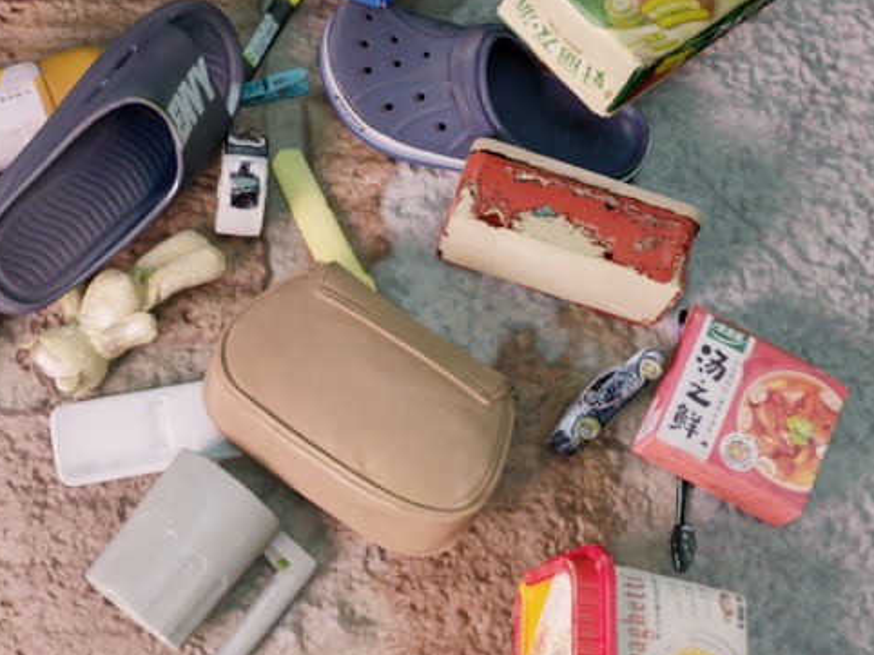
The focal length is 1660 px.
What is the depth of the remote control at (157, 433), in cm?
112.1
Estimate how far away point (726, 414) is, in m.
1.12
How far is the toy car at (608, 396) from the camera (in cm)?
113.9
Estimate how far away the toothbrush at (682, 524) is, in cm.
115.1
